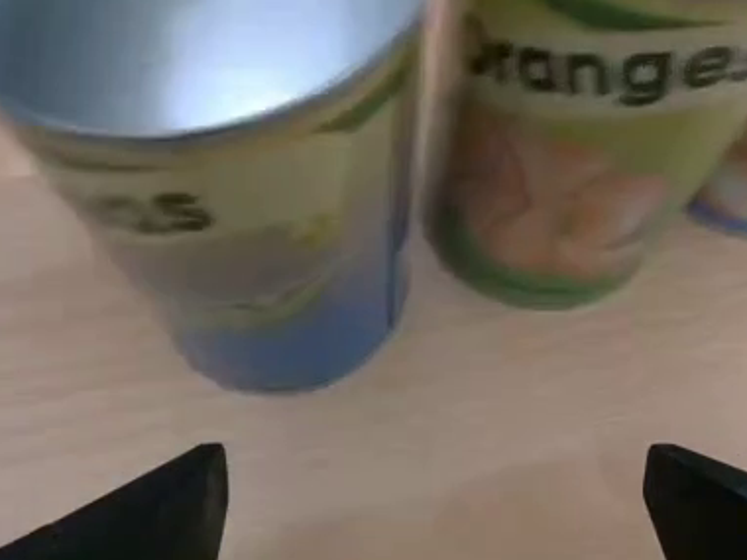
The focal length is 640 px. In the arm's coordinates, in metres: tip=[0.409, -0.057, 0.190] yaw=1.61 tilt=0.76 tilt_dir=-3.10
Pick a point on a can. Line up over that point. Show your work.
Can: pixel (209, 116)
Going straight down, the gripper lands at: (428, 514)
Offset right in the picture ≈ -0.032 m
Offset up in the picture ≈ 0.030 m
Picture right, in the arm's axes = (cos(yaw), sin(yaw)) = (cos(1.61), sin(1.61)) = (-0.039, 0.999)
Picture up, in the arm's axes = (-sin(yaw), cos(yaw)) = (-0.999, -0.039)
Move = offset right · picture right + offset up · picture up = -0.032 · (-0.039, 0.999) + 0.030 · (-0.999, -0.039) = (-0.029, -0.033) m
Target = tip + move = (0.409, -0.057) + (-0.029, -0.033) = (0.380, -0.090) m
Length of the move = √((-0.029)² + (-0.033)²) = 0.044 m
Lined up before moving (within 0.02 m)? 0.044 ≥ 0.02, so no
